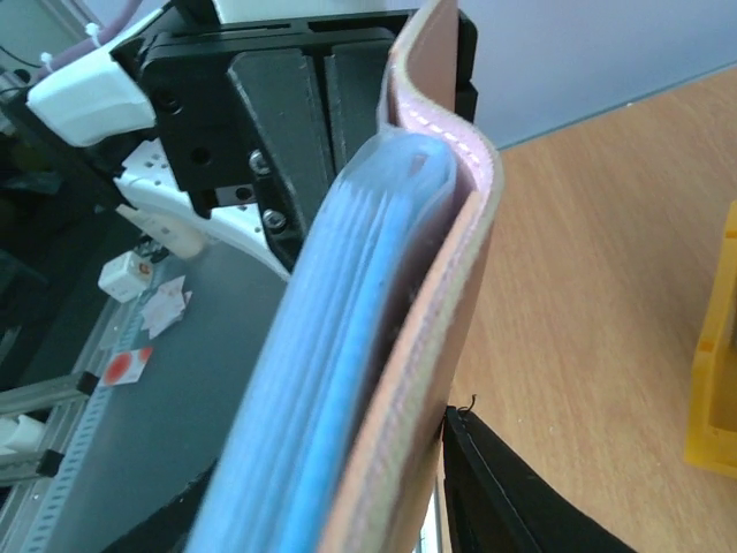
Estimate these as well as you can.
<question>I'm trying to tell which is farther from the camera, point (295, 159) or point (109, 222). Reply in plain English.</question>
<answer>It's point (109, 222).</answer>
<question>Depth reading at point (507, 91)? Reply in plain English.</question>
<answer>Roughly 24.0 inches.</answer>
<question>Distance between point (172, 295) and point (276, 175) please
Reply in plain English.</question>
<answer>roughly 26.2 inches</answer>
